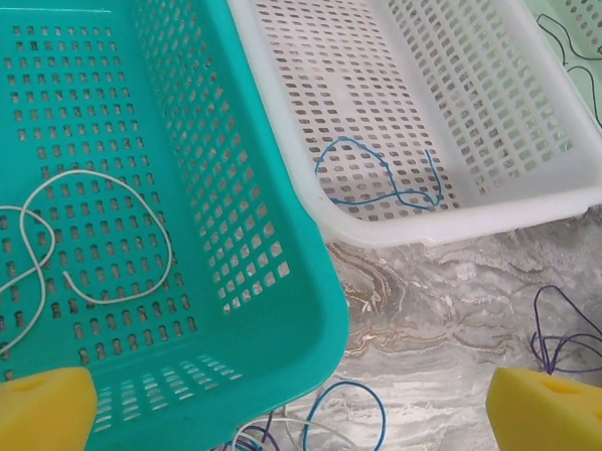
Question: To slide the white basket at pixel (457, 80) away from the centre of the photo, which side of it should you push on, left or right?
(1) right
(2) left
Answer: 2

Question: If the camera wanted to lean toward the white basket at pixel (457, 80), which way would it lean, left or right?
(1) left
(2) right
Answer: 2

